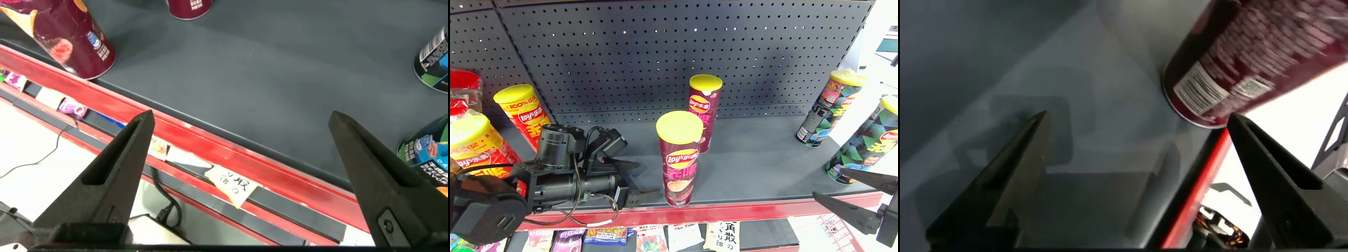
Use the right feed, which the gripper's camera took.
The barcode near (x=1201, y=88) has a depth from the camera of 5.2 in.
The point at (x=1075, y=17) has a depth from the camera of 6.7 in.
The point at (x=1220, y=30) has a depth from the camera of 4.1 in.
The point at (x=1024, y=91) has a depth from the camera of 5.7 in.
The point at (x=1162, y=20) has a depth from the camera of 7.2 in.
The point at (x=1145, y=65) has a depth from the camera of 6.6 in.
